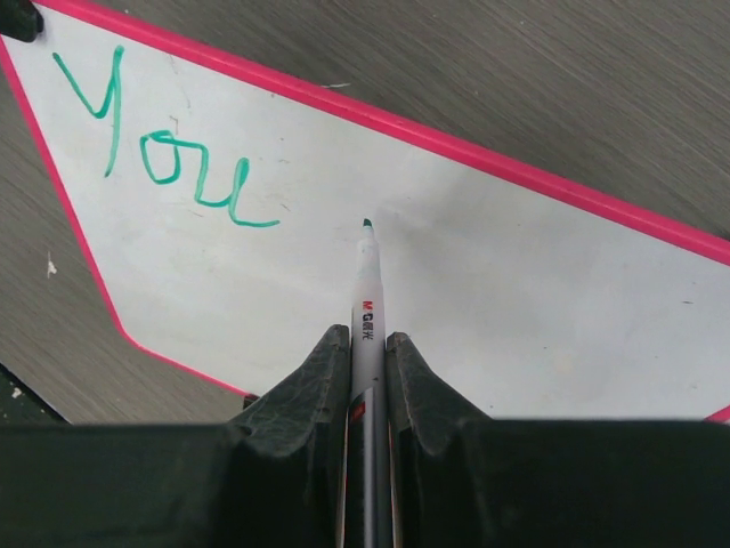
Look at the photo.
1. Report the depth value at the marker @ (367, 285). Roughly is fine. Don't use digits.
fifteen centimetres
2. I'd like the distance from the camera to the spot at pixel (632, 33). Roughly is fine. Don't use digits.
thirty-seven centimetres
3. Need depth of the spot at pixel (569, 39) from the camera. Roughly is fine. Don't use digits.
thirty-seven centimetres
